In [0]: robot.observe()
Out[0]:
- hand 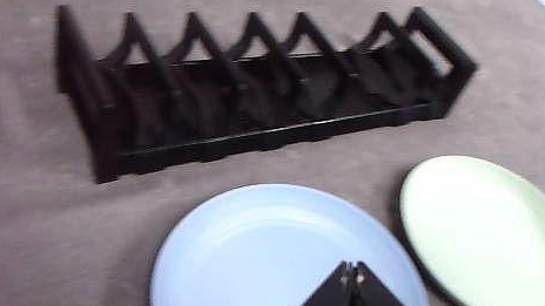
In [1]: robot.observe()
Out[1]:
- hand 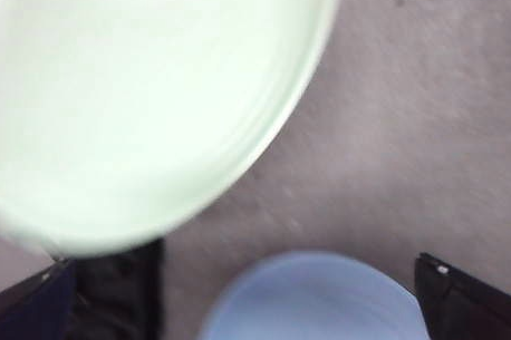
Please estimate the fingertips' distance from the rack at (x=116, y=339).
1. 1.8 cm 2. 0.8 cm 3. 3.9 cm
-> 3
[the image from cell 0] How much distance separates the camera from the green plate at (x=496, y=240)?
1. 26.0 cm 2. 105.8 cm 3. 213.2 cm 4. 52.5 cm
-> 4
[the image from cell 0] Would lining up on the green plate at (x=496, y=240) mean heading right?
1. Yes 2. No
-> 1
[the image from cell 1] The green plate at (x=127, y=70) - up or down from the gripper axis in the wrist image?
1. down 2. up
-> 2
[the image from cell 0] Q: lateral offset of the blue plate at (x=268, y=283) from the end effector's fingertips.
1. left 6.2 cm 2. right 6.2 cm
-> 1
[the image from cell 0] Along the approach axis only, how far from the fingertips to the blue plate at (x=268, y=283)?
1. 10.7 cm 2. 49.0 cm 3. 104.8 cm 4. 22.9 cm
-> 4
